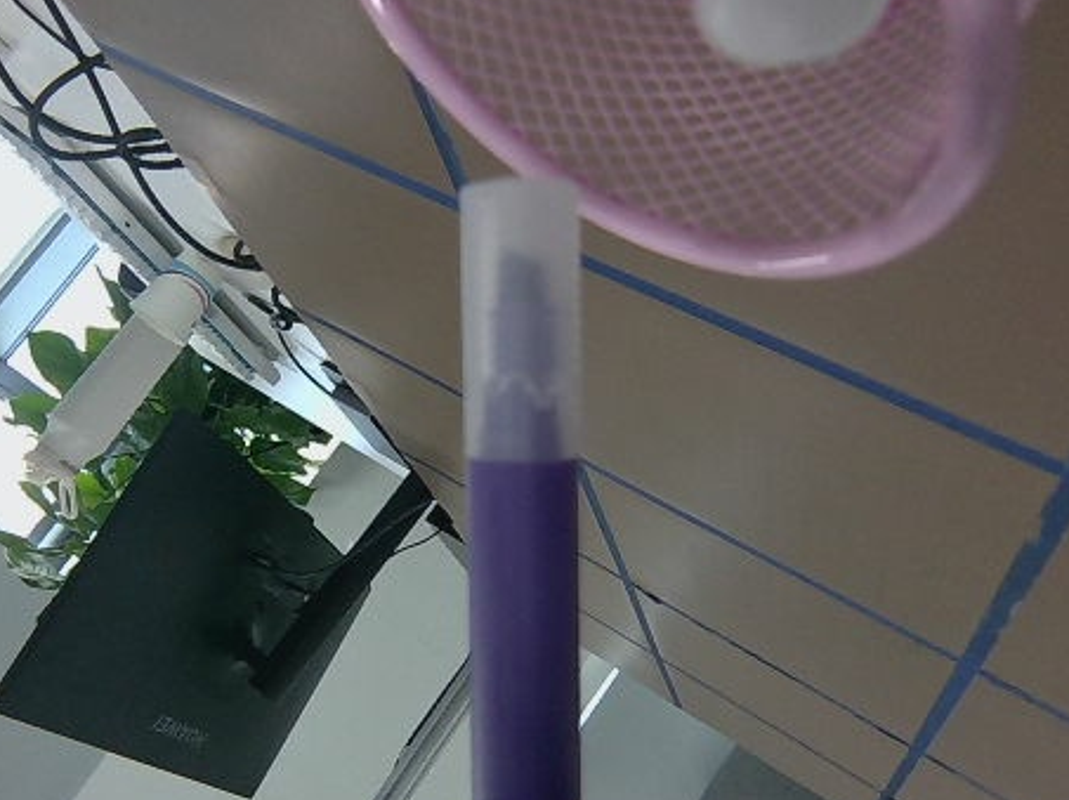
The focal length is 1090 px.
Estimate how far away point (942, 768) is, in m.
0.77
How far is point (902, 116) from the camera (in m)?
0.14
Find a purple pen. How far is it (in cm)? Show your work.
Pixel: (517, 220)
Edges: (470, 619), (576, 617)
Size in the image = √((576 - 470)² + (619 - 617)²) = 106 px
Actual size ≈ 1.4 cm
Depth = focal length · actual size / size in the image = 1090 · 1.4 / 106 = 14.4 cm
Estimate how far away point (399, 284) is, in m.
0.58
